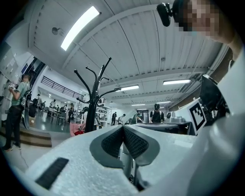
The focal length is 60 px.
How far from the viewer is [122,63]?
1.697 m

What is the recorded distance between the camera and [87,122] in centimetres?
32.8

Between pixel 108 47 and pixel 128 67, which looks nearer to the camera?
pixel 108 47

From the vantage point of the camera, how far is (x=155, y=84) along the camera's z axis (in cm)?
262.0

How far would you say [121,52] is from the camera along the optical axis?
1.339 metres

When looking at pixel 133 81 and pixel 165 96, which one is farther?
pixel 165 96

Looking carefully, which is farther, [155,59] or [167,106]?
[167,106]

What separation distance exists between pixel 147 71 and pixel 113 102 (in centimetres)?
302.3

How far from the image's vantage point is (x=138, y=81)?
2.540 metres

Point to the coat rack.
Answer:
(92,111)

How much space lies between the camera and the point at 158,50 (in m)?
1.130

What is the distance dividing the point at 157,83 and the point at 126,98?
2096 millimetres

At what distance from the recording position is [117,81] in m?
2.543

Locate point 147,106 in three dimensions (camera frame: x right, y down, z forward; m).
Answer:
(2.006, 0.815, 4.462)

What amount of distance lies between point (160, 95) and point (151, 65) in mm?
2578

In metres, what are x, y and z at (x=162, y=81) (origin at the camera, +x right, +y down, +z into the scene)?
(1.849, -0.700, 2.354)

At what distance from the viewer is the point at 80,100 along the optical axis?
38.1 cm

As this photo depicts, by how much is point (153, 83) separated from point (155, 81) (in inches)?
5.45
